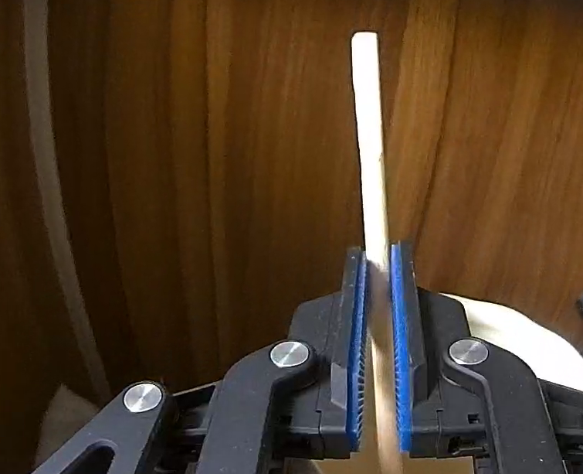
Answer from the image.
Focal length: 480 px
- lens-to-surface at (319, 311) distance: 3.9in
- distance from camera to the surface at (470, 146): 11.1in
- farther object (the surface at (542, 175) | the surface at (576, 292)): the surface at (576, 292)
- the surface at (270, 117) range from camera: 11.5in
